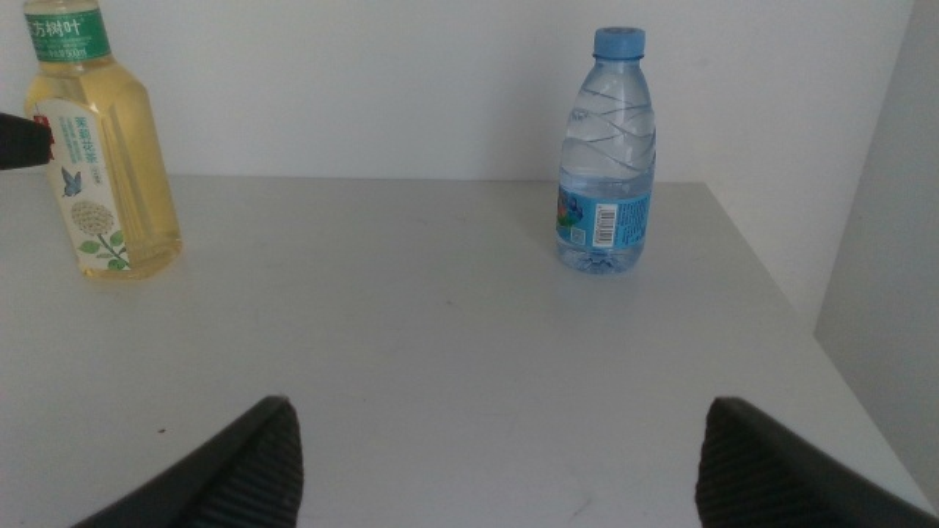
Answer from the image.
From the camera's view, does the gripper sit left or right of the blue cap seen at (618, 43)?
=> Left.
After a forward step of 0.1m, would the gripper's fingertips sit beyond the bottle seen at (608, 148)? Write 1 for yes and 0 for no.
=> 0
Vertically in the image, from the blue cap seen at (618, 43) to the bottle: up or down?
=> Down.
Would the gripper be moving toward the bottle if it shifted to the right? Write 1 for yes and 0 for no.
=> 1
